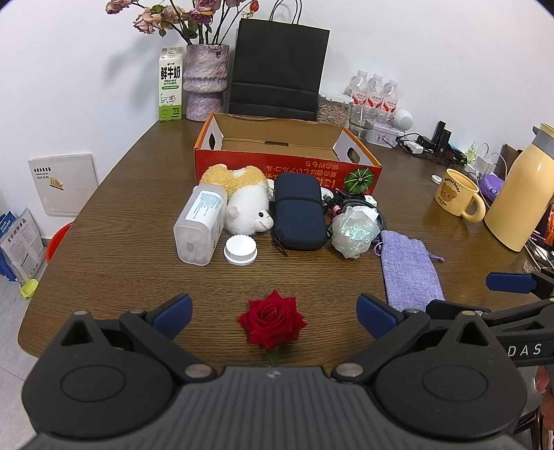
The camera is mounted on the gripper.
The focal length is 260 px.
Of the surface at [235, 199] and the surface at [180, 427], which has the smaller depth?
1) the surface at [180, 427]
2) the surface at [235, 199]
1) the surface at [180, 427]
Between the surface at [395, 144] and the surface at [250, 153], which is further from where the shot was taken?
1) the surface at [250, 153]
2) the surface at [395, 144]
2) the surface at [395, 144]
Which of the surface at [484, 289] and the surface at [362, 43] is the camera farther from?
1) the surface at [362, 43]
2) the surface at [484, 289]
1) the surface at [362, 43]
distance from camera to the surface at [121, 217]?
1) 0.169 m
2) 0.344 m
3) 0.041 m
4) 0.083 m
2) 0.344 m
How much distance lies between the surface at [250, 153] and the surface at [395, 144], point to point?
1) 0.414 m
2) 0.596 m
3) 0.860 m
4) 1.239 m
2) 0.596 m
